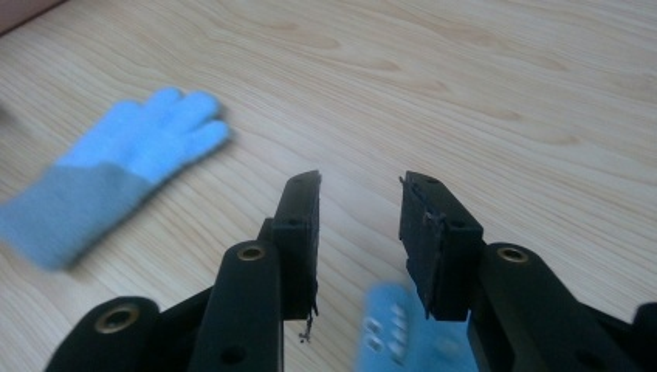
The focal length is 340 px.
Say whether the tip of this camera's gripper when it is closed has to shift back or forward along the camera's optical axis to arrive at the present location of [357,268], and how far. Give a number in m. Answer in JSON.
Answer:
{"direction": "forward", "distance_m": 0.053}

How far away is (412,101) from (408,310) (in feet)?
0.433

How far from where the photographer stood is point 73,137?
21.9cm

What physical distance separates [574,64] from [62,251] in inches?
12.78

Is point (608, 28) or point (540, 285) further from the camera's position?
point (608, 28)

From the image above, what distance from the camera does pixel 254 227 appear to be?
17.9 centimetres

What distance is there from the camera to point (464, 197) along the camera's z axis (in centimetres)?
18.1

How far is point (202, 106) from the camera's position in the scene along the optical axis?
21.2 cm

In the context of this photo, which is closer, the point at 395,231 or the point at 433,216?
the point at 433,216

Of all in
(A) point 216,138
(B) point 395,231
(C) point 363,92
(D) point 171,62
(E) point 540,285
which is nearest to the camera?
(E) point 540,285

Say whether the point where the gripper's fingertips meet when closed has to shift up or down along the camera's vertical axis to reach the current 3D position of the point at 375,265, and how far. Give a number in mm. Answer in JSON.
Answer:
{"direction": "down", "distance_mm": 33}

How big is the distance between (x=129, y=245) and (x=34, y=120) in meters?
0.132

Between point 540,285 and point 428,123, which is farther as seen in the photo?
point 428,123

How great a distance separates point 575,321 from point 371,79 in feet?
0.660

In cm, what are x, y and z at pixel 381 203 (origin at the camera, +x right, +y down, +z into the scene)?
(2.9, 1.0, 18.2)

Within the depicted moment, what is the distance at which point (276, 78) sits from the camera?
23.7cm

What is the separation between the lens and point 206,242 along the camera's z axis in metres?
0.177

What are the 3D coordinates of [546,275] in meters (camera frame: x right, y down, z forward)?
(0.041, 0.017, 0.063)

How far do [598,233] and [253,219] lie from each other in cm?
17.6

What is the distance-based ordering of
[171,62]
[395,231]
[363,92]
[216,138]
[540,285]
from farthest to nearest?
[171,62] > [363,92] > [216,138] > [395,231] > [540,285]

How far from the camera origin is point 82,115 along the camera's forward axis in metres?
0.229

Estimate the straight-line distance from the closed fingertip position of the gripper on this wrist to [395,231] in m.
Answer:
0.069

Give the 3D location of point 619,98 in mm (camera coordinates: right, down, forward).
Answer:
(182, -55, 209)

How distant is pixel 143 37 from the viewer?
0.269m

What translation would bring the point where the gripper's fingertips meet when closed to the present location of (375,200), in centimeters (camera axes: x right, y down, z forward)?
(1.7, 0.2, 7.1)

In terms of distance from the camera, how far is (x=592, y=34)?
0.789 feet

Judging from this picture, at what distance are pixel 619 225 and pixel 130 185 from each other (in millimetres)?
253
